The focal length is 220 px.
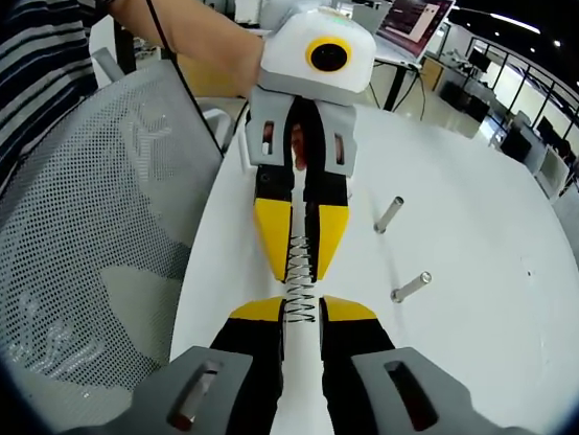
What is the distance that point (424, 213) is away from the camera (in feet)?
0.960

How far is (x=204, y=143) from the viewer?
286mm

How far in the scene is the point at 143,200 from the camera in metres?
0.193

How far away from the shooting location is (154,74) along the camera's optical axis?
177 millimetres

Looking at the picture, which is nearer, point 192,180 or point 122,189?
point 122,189

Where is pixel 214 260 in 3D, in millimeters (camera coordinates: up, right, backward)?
(-46, -78, -220)

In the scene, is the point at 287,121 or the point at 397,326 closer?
the point at 287,121

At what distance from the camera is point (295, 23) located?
89 mm

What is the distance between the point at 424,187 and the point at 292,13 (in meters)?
0.343

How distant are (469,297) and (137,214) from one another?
1.346ft

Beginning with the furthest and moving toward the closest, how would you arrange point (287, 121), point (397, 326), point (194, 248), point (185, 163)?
point (185, 163) > point (194, 248) > point (397, 326) > point (287, 121)

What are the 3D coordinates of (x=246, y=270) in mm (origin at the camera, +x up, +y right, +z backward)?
(-54, -44, -218)

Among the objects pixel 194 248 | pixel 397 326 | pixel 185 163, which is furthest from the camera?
pixel 185 163

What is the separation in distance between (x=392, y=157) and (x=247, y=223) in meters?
0.293

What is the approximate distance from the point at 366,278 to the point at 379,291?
0.069 ft

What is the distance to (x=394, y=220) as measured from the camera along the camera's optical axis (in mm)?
279

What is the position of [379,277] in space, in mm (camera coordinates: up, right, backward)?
(-68, 100, -226)

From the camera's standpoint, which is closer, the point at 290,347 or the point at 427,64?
the point at 290,347

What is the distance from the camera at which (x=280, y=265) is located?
0.407 ft

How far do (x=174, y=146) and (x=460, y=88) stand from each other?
5.246m

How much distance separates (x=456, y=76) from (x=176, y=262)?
211.57 inches

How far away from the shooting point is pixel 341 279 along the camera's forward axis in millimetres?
222

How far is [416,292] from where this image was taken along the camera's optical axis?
21.6 centimetres
